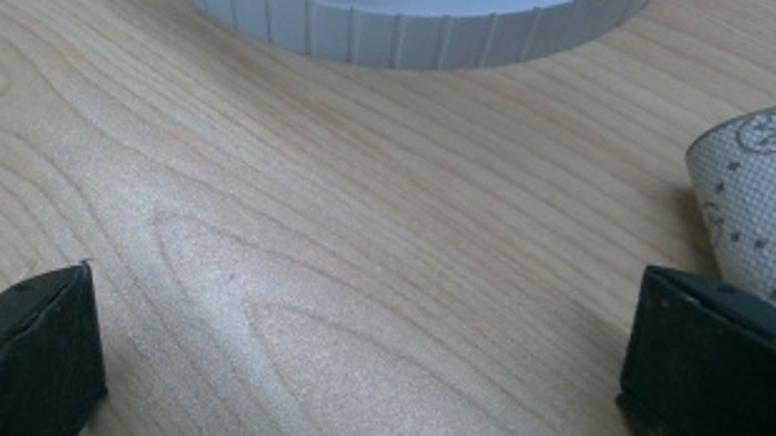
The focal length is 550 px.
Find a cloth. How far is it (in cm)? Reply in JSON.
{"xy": [774, 219], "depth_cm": 8.7}
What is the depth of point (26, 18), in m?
0.138
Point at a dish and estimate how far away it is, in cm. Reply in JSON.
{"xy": [411, 13], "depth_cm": 11.6}
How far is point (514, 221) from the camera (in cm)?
11.0
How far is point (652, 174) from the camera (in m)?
0.115
